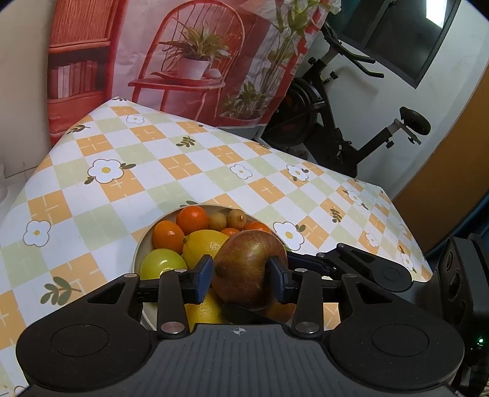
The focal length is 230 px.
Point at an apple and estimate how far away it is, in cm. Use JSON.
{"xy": [244, 269], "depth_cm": 14.7}
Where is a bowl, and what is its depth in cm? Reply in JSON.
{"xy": [137, 247], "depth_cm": 21.0}
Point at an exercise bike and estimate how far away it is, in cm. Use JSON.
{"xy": [326, 133], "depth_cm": 126.5}
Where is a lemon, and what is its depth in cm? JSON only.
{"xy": [205, 247], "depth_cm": 20.6}
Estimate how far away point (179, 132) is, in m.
0.430
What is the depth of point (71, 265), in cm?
18.6
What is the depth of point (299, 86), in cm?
125.1
